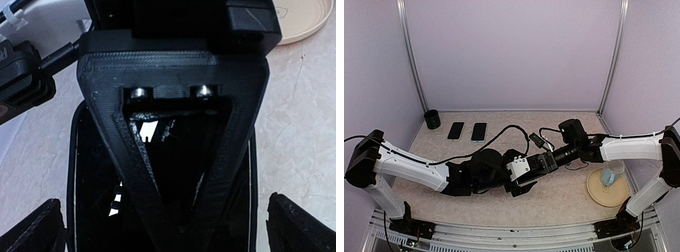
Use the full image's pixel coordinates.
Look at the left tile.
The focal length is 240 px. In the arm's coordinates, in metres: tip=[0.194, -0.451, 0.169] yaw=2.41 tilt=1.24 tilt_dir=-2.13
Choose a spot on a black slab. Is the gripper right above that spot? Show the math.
Black slab: pixel (89, 191)
Going straight down, the gripper lands at: (165, 213)
Offset right in the image ≈ -0.020 m
Offset up in the image ≈ 0.004 m
Image right, in the arm's axes = (cos(yaw), sin(yaw)) = (cos(2.41), sin(2.41)) = (-0.744, 0.668)
Image up, in the arm's axes = (-sin(yaw), cos(yaw)) = (-0.668, -0.744)
Move = offset right * image right + offset up * image up = -0.020 * (-0.744, 0.668) + 0.004 * (-0.668, -0.744) = (0.012, -0.016) m
New position = tip + move = (0.194, -0.451) + (0.012, -0.016) = (0.206, -0.467) m
Distance to move = sqrt(0.012^2 + (-0.016)^2) = 0.02000 m
Lined up (within 0.02 m)? 0.02000 >= 0.02, so no
